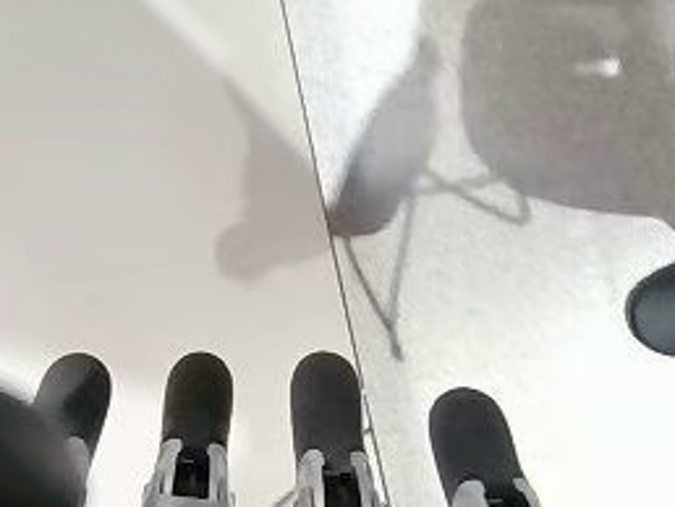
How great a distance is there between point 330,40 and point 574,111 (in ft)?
0.595

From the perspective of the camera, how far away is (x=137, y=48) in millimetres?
355

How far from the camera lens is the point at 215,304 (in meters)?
0.362

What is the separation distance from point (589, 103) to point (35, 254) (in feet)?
1.462

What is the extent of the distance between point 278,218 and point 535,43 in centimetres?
25.4

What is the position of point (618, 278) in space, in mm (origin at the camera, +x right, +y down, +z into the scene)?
(187, 21, 579)

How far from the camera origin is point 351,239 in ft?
2.014

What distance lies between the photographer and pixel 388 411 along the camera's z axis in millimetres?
594

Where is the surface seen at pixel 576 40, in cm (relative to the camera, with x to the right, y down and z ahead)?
(15.8, -14.1, 60.1)

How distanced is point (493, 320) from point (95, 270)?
0.369 m

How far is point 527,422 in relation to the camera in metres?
0.578

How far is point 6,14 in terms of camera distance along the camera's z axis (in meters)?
0.270

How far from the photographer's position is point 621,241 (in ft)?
1.905

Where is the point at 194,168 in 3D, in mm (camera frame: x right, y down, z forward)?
(-69, -41, 377)

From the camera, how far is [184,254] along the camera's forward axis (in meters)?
0.346

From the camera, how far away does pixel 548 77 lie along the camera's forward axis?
0.601 metres
